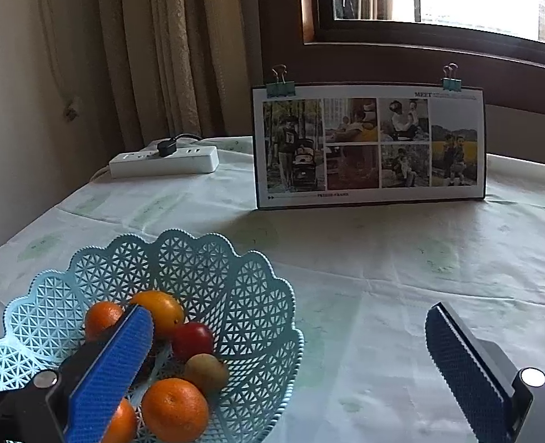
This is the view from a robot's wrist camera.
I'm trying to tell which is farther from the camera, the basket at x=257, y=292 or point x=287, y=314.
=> basket at x=257, y=292
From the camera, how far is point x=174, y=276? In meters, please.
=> 0.269
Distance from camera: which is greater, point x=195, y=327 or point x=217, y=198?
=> point x=217, y=198
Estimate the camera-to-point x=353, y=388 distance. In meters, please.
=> 0.199
